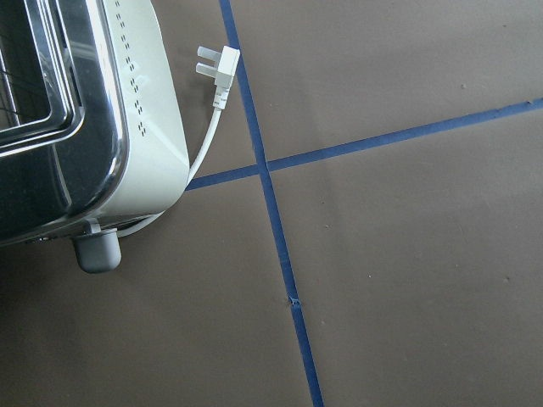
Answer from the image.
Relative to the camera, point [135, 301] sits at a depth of 376 millimetres.
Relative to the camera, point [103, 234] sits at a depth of 241 millimetres.
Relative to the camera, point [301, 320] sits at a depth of 375 millimetres.
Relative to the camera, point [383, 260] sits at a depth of 374 millimetres.
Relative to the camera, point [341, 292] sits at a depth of 375 millimetres.
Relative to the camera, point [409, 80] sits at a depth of 373 millimetres.
